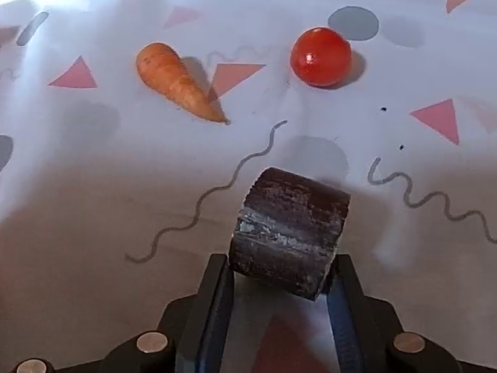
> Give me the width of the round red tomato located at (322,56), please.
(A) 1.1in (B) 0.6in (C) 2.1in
(A) 1.1in
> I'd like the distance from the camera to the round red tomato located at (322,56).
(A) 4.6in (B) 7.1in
(B) 7.1in
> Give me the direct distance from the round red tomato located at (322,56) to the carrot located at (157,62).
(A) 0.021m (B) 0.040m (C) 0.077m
(C) 0.077m
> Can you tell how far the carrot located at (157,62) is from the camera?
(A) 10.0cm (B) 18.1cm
(B) 18.1cm
